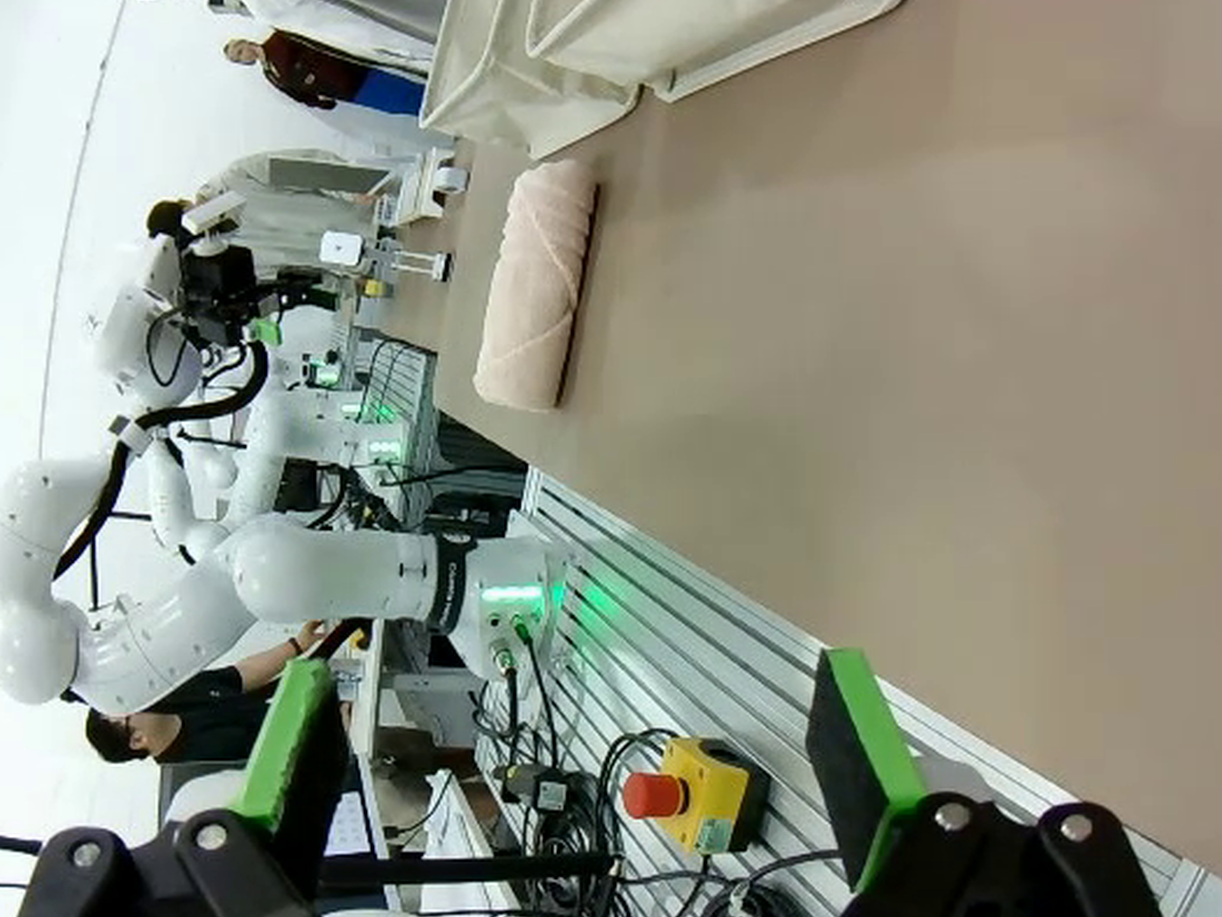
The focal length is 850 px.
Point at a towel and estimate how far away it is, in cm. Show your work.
Location: (541, 282)
Edge pixels: (514, 408), (560, 161)
Apparent size = sqrt((560 - 514)^2 + (408 - 161)^2) = 251 px
True size: about 21.3 cm
Distance from the camera = focal length * true size / apparent size = 850 * 21.3 / 251 = 72.1 cm
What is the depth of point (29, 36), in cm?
387.0
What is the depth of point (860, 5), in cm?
38.1
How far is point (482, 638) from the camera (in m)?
1.035
